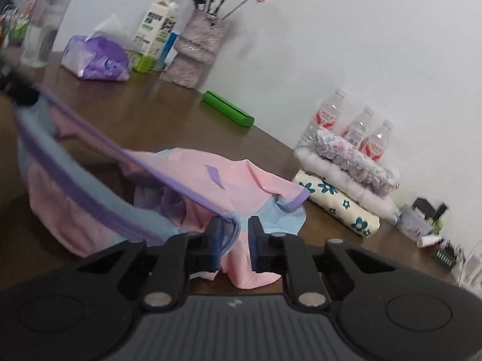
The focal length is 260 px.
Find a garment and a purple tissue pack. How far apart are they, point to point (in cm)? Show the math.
Garment: pixel (358, 220), depth ≈ 40.9 cm
Purple tissue pack: pixel (97, 57), depth ≈ 43.9 cm
Gap across the image ≈ 57.0 cm
Depth gap = 43.9 - 40.9 = 3.0 cm
Distance = sqrt(gap across the image^2 + depth gap^2) = sqrt(57.0^2 + 3.0^2) = 57.1 cm
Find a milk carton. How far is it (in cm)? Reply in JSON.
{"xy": [160, 19], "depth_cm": 64.0}
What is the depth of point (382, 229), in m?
0.536
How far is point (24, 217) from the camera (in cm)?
14.7
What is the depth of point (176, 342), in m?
0.041
